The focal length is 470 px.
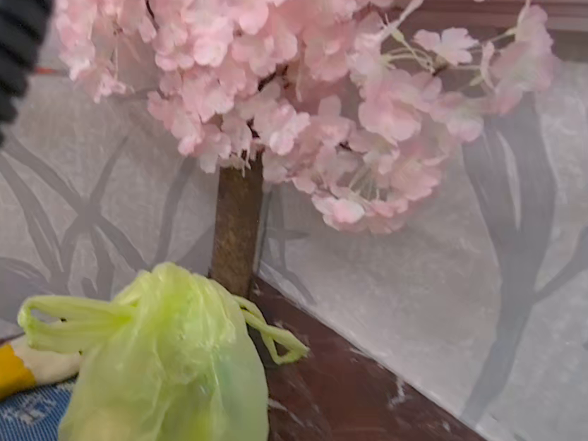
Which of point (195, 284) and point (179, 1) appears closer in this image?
point (195, 284)

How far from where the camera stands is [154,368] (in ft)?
1.122

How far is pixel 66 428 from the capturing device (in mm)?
358

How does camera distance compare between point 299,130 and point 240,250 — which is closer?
point 299,130

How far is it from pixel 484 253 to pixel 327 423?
24.1 cm

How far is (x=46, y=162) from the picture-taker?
574mm

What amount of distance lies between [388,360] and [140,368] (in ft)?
1.404

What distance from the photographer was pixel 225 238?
1.921ft

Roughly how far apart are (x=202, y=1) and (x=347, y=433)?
42.9cm

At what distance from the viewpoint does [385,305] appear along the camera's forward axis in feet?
2.285

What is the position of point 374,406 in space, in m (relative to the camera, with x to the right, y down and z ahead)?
(0.084, 0.201, 0.590)

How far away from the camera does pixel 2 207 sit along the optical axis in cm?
54.7

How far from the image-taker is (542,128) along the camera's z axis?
0.562 meters

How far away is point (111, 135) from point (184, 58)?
0.751ft

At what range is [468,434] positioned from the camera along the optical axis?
1.919 ft

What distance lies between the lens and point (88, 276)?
66.8 centimetres

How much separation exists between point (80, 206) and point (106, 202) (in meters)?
0.040

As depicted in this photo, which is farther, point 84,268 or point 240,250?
point 84,268

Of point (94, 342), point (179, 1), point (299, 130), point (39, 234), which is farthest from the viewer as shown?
point (39, 234)

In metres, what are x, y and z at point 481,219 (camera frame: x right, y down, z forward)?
(0.185, 0.003, 0.607)

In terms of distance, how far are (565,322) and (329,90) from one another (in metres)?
0.311

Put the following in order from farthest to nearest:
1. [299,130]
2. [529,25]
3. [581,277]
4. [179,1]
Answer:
[581,277], [299,130], [179,1], [529,25]

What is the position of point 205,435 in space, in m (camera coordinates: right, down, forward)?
(-0.068, 0.156, 0.358)
